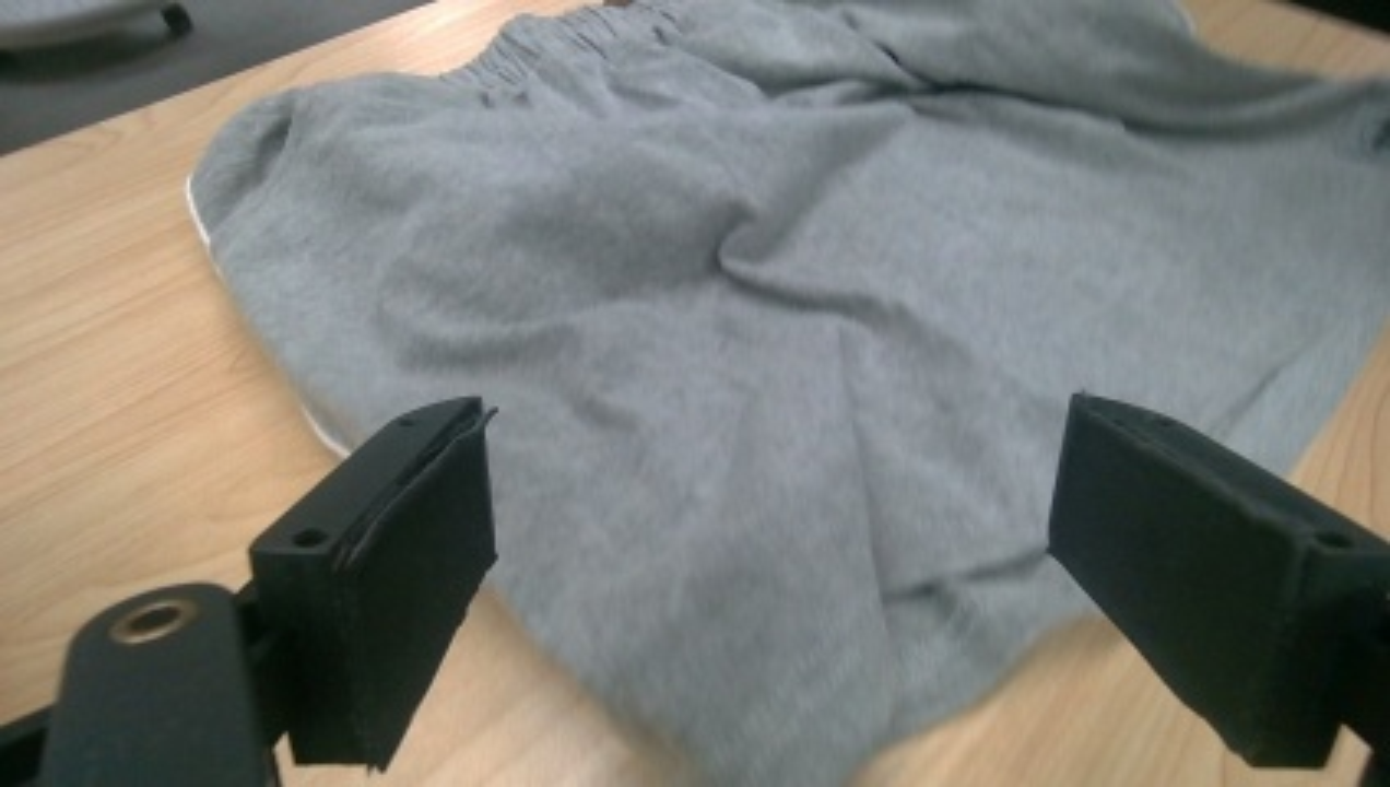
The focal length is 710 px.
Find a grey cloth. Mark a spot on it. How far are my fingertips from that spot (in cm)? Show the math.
Where the fingertips would meet: at (757, 439), depth ≈ 11.4 cm
Grey cloth: at (775, 237), depth ≈ 25.7 cm
Ahead = object depth - fingertip depth = 25.7 - 11.4 = 14.3 cm
Right of the fingertips ≈ 1.9 cm
Down from the fingertips ≈ -6.3 cm
Total distance = sqrt(ahead^2 + right^2 + down^2) = sqrt(14.3^2 + 1.9^2 + (-6.3)^2) = 15.7 cm
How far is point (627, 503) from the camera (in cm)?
18.7
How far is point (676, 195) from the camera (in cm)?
23.2
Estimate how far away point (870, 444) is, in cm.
21.2
